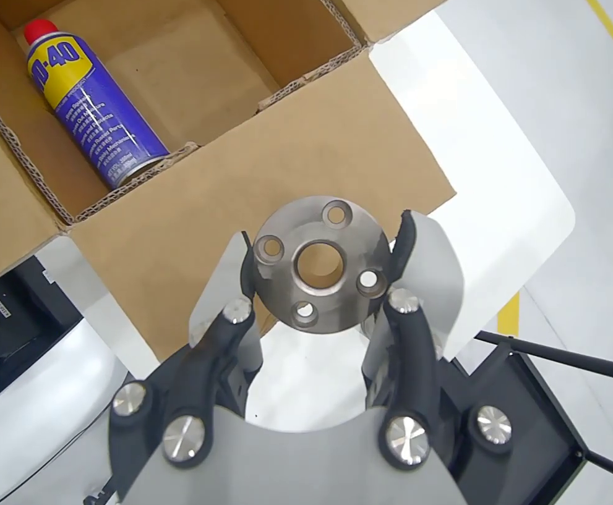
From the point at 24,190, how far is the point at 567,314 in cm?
165.5

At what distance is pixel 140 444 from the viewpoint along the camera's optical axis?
6.7 centimetres

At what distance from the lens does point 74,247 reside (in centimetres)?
31.3

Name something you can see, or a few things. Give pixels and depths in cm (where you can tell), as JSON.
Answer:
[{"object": "round grey metal flange", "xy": [348, 255], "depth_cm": 11.9}, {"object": "metal ring", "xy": [320, 272]}, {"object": "box", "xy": [268, 187], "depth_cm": 18.6}]

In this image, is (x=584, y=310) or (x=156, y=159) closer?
(x=156, y=159)

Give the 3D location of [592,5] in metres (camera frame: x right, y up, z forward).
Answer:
(1.514, 1.302, 1.289)

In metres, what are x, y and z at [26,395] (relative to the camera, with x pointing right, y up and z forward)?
(-0.494, -0.254, 0.498)

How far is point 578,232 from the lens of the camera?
1206 millimetres

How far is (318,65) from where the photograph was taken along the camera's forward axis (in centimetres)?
25.6

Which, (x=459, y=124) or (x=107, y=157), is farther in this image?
(x=459, y=124)

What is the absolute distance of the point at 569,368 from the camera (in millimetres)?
1166

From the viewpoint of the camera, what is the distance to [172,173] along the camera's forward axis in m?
0.18

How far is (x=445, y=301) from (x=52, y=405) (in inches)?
27.92

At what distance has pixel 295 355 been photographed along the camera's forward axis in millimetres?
353

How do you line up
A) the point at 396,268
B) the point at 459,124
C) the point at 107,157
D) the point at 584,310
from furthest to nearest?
the point at 584,310 → the point at 459,124 → the point at 107,157 → the point at 396,268

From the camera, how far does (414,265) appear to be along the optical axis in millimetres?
97

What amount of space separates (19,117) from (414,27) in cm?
44.9

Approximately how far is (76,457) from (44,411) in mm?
455
